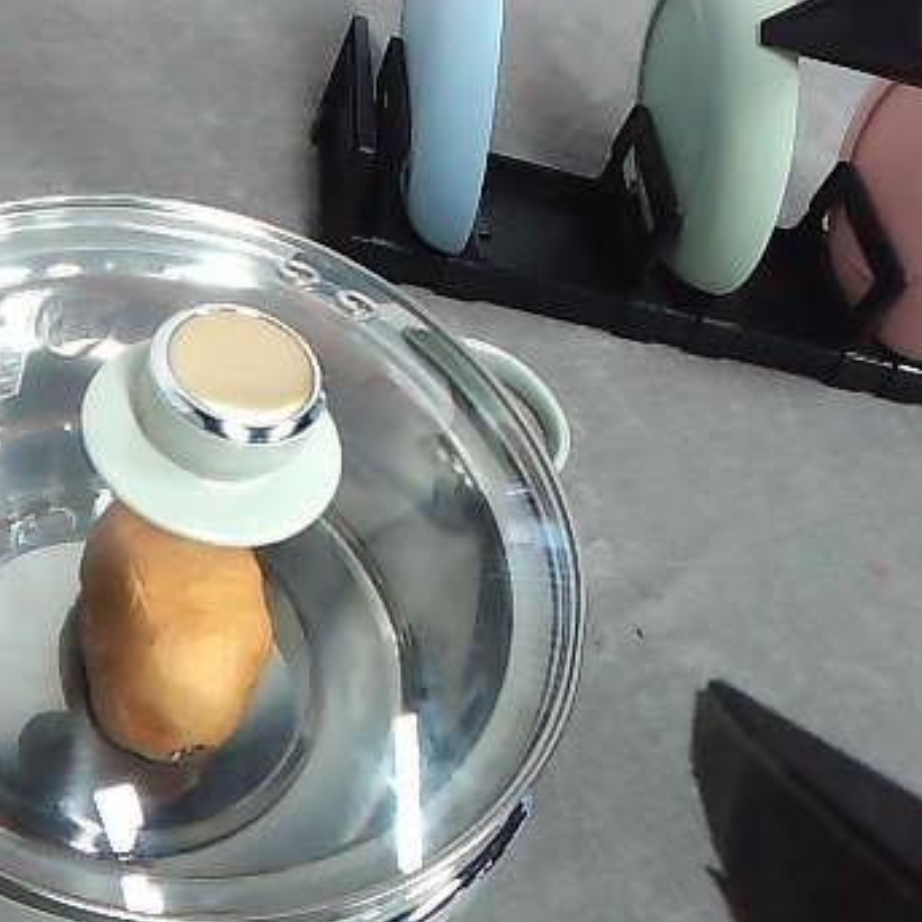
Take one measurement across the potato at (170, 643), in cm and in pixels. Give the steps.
True span: about 6.2 cm
Edge pixels: (78, 612), (258, 674)
Span in the image = sqrt((258 - 78)^2 + (674 - 612)^2) = 190 px
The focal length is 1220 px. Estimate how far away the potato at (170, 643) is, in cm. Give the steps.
Distance = focal length * true span / span in the image = 1220 * 6.2 / 190 = 39.8 cm
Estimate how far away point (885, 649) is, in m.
0.593
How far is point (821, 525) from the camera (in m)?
0.637
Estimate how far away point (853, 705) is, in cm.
56.4
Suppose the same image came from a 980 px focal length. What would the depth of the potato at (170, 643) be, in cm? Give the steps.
Distance = focal length * true span / span in the image = 980 * 6.2 / 190 = 32.0 cm
